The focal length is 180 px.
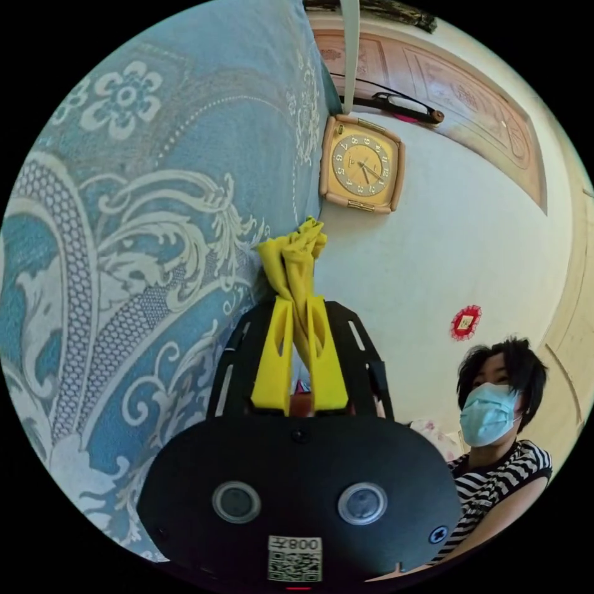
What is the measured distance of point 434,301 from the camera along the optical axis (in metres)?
0.808

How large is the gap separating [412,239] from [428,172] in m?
0.350

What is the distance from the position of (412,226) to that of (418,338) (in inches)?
26.96

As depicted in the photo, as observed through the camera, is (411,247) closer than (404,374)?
Yes

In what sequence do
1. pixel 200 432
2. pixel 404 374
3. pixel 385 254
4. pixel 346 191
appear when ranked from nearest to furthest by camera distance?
pixel 200 432, pixel 346 191, pixel 385 254, pixel 404 374

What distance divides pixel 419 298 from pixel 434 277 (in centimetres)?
14.4

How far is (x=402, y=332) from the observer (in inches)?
36.87

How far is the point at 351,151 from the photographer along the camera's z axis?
20.97 inches

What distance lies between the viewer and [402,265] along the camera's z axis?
0.776m

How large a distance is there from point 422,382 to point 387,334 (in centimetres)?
68.6

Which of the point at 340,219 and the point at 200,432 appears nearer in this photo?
the point at 200,432

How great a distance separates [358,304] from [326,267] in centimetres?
27.2

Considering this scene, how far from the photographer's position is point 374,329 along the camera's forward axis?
3.175 feet

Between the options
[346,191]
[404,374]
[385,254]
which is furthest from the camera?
[404,374]

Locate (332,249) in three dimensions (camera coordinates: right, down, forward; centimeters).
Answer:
(17.2, -22.7, 81.7)

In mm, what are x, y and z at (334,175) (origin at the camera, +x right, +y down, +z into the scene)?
(145, -472, 578)

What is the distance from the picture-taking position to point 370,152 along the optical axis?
53.7 cm

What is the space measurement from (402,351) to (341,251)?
30.43 inches

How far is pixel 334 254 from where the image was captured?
82.7 centimetres

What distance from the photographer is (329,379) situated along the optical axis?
0.223ft

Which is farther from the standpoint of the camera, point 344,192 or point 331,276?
point 331,276

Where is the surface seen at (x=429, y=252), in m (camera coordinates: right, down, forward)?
(0.665, -0.226, 0.715)

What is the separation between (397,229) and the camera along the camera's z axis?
0.710 m
